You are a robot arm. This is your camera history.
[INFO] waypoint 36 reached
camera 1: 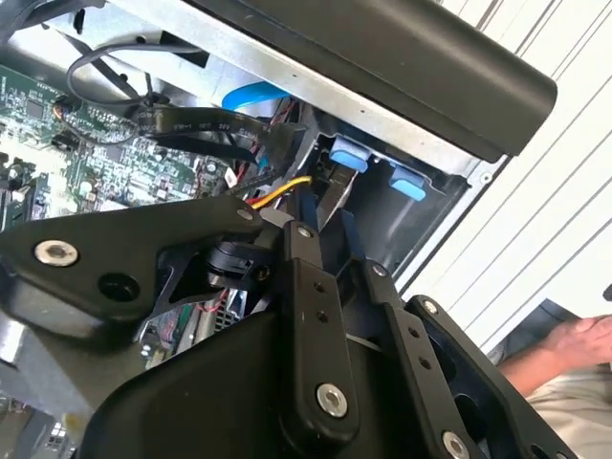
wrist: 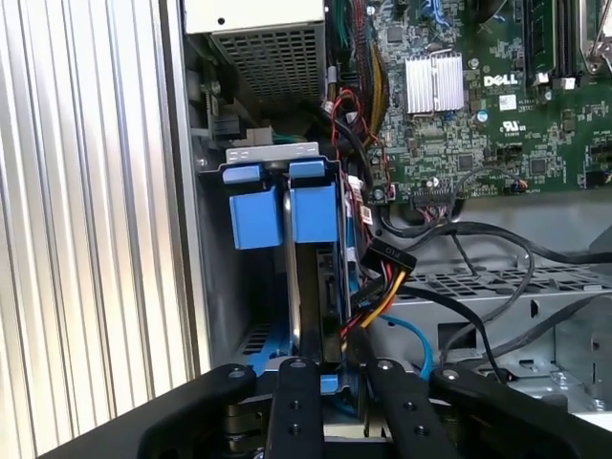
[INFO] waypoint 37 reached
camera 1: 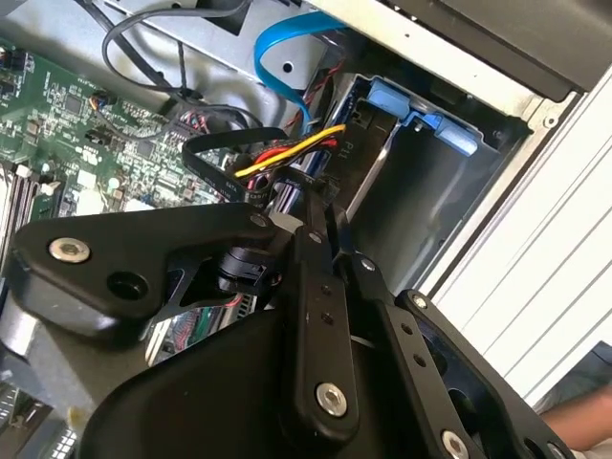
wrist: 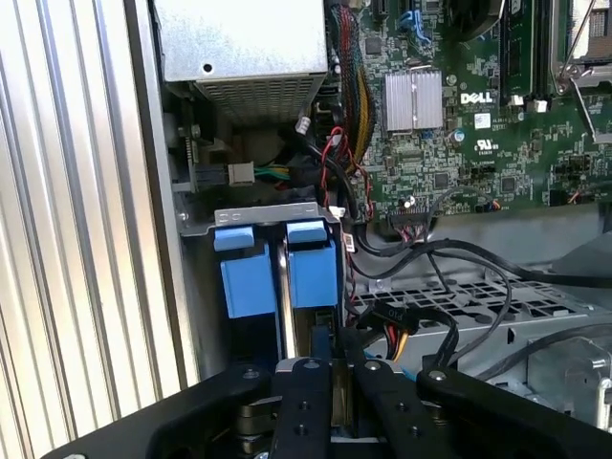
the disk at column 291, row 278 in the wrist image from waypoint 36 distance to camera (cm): 19.4
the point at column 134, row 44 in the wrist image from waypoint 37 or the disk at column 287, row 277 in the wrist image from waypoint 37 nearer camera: point at column 134, row 44 in the wrist image from waypoint 37
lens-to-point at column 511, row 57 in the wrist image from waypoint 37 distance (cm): 28.8
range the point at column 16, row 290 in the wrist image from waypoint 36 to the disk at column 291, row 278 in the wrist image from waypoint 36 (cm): 32.8
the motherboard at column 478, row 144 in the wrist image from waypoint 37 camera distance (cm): 30.7
